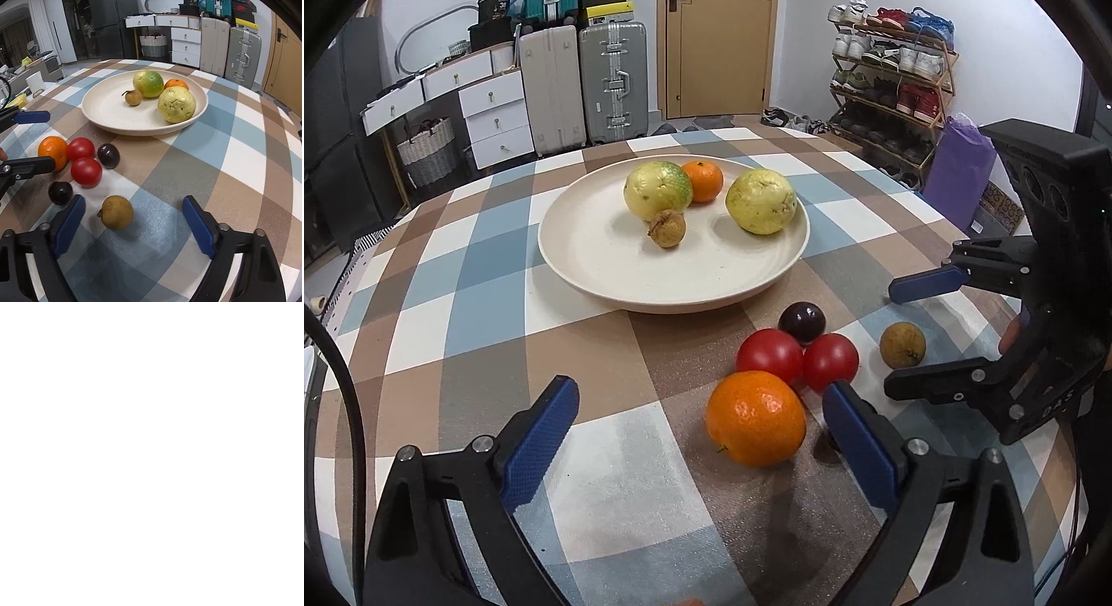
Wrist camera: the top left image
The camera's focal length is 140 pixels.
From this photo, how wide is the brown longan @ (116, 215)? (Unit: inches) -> 1.0 inches
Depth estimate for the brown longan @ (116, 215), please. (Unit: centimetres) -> 10.0 centimetres
